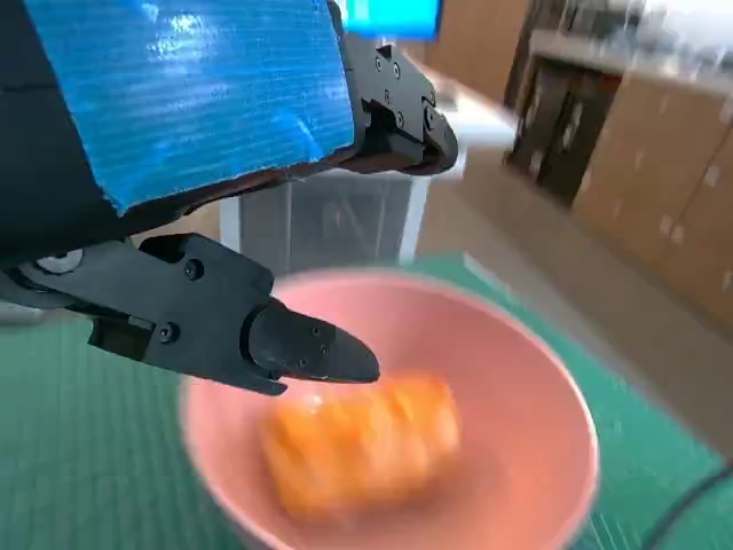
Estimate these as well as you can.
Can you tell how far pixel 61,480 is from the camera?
25.6 cm

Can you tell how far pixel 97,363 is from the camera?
33.8 cm

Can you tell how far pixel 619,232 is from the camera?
239.8 cm

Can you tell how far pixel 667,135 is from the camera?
213.0 cm

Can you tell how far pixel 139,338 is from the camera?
7.9 cm

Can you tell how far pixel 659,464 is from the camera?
33.1 cm

